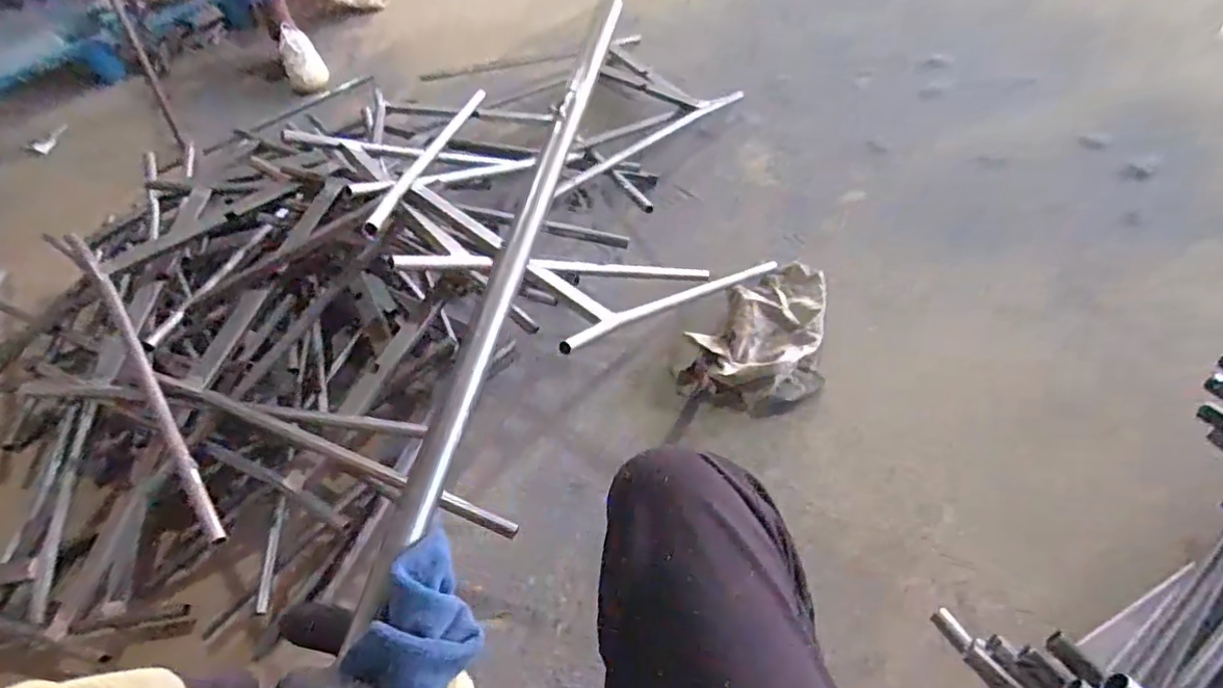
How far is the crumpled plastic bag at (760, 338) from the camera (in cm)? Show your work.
Endpoints: (773, 270), (772, 414)
Physical size ≈ 23.8 cm
Size in pixels = sqrt((773 - 772)^2 + (414 - 270)^2) = 144 px
Focal length ≈ 650 px
Depth = focal length * physical size / size in pixels = 650 * 23.8 / 144 = 107.4 cm
